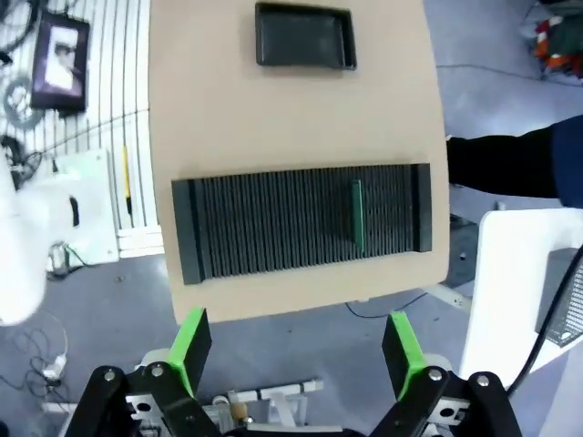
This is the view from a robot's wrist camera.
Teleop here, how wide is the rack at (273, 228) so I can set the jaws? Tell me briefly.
Somewhere near 17.5 centimeters.

